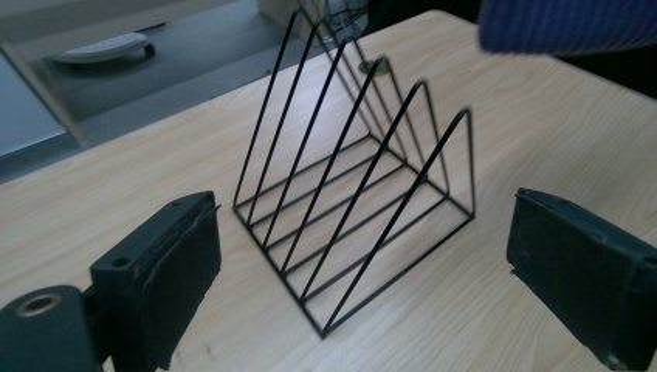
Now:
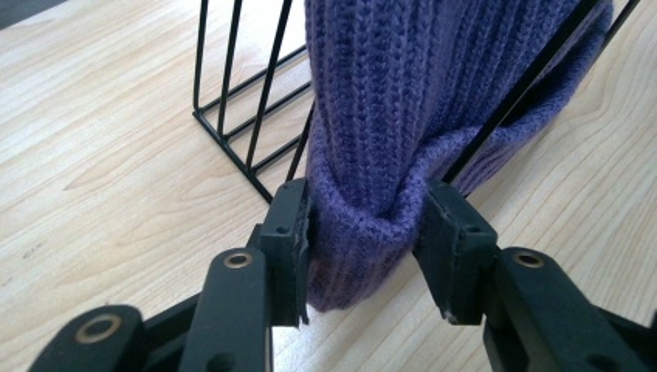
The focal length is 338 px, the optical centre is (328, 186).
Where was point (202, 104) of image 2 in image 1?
[238, 201]
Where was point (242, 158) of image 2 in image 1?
[261, 240]
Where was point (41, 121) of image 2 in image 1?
[134, 204]
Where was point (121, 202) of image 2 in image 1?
hidden
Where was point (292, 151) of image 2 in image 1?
[293, 237]
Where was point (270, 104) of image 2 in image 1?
[283, 205]
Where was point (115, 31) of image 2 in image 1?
[186, 146]
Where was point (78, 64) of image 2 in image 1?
[160, 167]
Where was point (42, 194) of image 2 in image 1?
hidden
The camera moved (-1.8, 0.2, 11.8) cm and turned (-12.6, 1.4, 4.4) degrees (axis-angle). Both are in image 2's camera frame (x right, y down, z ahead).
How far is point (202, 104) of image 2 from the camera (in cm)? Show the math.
Same point in image 1: (238, 201)
Lens distortion: small
Corrected for the turn = (238, 201) rotated by (12.6, -1.4, -4.4) degrees = (226, 133)
Parallax in y = 133 − 104 = 29 px
Pixels from centre = 133 − 186 = -53 px
Depth = (focal length × move down − pixels from centre × move ahead) ÷ parallax = (338 × 0.2 − (-53) × 11.8) ÷ 29 = (67.6 − (-625.4)) ÷ 29 = 693 ÷ 29 = 23.9 cm
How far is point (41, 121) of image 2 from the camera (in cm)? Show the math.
Same point in image 1: (134, 204)
Lens distortion: small
Corrected for the turn = (134, 204) rotated by (12.6, -1.4, -4.4) degrees = (120, 145)
Parallax in x = 120 − 41 = 79 px
Pixels from centre = 120 − 328 = -208 px
Depth = (focal length × move right − pixels from centre × move ahead) ÷ parallax = (338 × (-1.8) − (-208) × 11.8) ÷ 79 = (-608.4 − (-2454.4)) ÷ 79 = 1846 ÷ 79 = 23.4 cm
